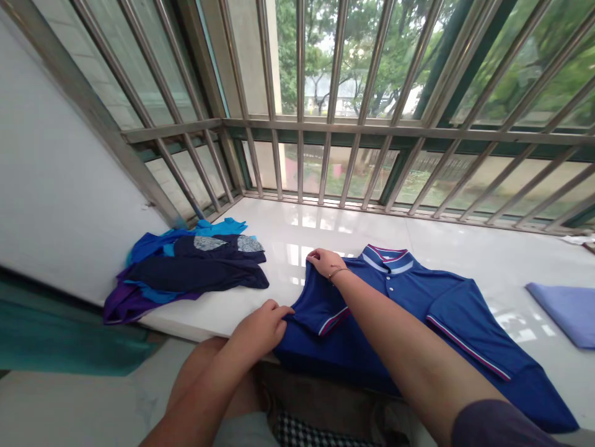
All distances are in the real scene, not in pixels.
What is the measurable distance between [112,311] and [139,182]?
0.423 meters

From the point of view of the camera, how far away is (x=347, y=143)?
0.695 m

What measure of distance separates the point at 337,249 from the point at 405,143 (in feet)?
2.657

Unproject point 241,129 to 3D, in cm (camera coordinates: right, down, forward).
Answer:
(-22.6, -50.5, 77.0)

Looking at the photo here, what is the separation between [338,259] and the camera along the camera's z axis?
0.546m

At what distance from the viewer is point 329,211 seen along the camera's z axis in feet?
3.073

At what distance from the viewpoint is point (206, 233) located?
0.695 meters

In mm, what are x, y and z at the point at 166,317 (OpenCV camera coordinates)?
(-375, 355, 587)

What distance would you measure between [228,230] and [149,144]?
0.399 meters

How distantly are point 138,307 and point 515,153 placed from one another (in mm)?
1205

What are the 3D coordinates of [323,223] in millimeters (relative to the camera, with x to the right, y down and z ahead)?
(145, 0, 1042)

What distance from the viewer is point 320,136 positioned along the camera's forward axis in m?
0.669

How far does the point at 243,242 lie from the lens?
66.5 cm

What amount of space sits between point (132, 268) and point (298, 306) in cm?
46.1

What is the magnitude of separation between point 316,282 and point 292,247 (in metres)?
0.782

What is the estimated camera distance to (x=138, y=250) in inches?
22.05

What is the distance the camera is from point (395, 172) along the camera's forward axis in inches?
29.36

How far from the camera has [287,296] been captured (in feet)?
1.781
